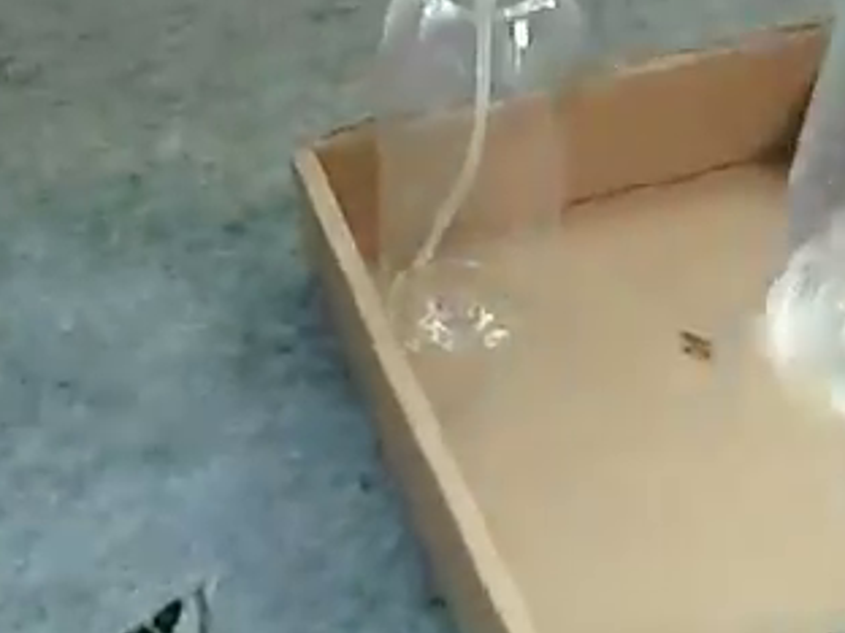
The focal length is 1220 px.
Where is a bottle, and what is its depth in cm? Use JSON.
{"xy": [480, 31], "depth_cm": 22.8}
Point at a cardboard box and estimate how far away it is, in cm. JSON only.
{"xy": [656, 536], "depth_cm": 26.3}
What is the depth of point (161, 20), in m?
0.393
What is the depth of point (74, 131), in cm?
36.1
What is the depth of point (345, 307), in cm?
27.7
